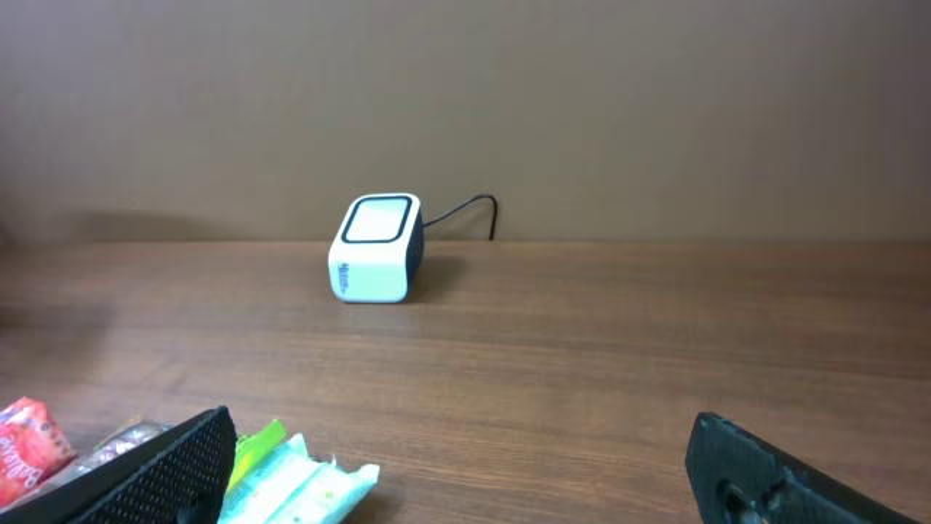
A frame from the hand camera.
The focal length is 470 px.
Query: Which side would I find the red stick packet on relative to my fingers, left or right?
Result: left
Query: Teleop check — nudging the hand 30 cm forward, would it still be short of the red stick packet? Return a boolean.
Result: False
Query: Check the wrist cam and decide if the hand goes up or down to aim at the red stick packet.
Result: down
